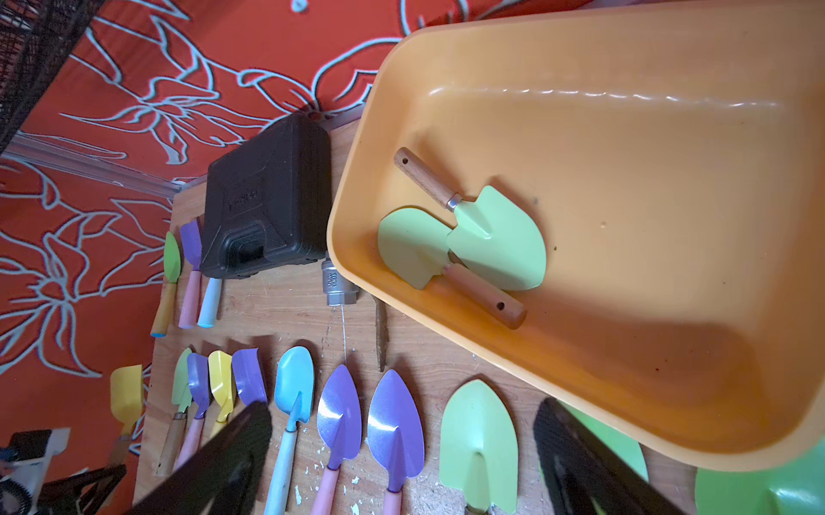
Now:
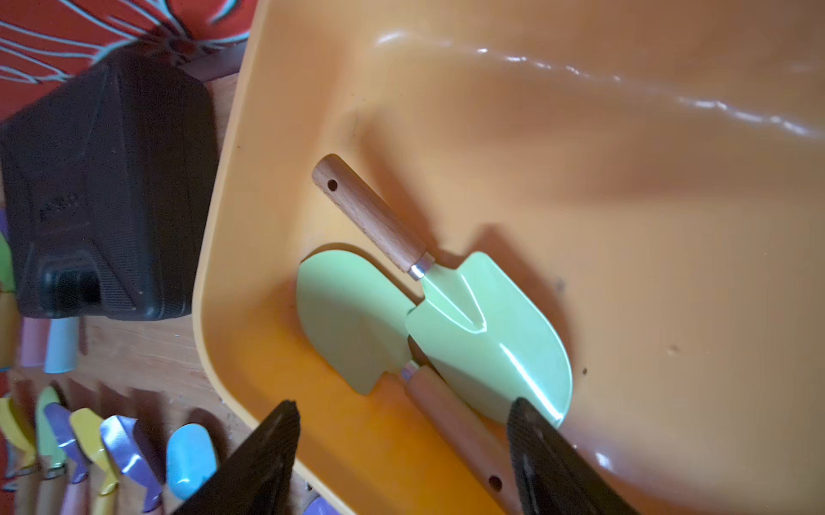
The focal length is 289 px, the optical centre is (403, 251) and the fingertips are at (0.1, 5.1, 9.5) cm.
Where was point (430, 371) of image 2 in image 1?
[460, 265]
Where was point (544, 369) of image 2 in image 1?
[529, 251]
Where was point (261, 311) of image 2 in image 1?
[358, 243]
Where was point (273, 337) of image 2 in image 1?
[365, 260]
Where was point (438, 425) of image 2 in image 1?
[466, 289]
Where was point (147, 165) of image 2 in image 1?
[301, 168]
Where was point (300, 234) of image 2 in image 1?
[381, 205]
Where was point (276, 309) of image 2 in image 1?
[366, 246]
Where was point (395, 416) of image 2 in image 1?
[440, 299]
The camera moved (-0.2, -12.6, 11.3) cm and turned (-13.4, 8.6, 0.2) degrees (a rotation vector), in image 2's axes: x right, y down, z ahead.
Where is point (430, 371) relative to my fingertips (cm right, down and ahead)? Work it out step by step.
Match in image 1: (460, 265)
Lens distortion: small
Without the rotation = (460, 265) rotated by (13.4, -8.6, -0.2) degrees = (416, 197)
Shift in y = 197 − 371 = -174 px
Pixels from centre = 197 − 251 = -54 px
Depth = (focal length × move down − pixels from centre × move ahead) / shift = (289 × (-12.6) − (-54) × 11.3) / (-174) = (-3641.4 − (-610.2)) / (-174) = -3031.2 / (-174) = 17.4 cm
Right of the camera ≈ 1.6 cm
Down from the camera ≈ 6.8 cm
Offset = (right, down, depth) − fingertips = (1.6, 6.8, 17.4) − (0.1, 5.1, 9.5) = (1.5, 1.7, 7.9) cm
Between the fingers? no
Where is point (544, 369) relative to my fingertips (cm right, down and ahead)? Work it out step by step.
Match in image 1: (529, 251)
Lens distortion: small
Without the rotation = (529, 251) rotated by (13.4, -8.6, -0.2) degrees = (483, 183)
Shift in y = 183 − 369 = -186 px
Pixels from centre = 183 − 251 = -68 px
Depth = (focal length × move down − pixels from centre × move ahead) / shift = (289 × (-12.6) − (-68) × 11.3) / (-186) = (-3641.4 − (-768.4)) / (-186) = -2873 / (-186) = 15.4 cm
Right of the camera ≈ 7.5 cm
Down from the camera ≈ 5.9 cm
Offset = (right, down, depth) − fingertips = (7.5, 5.9, 15.4) − (0.1, 5.1, 9.5) = (7.4, 0.8, 5.9) cm
Between the fingers? no
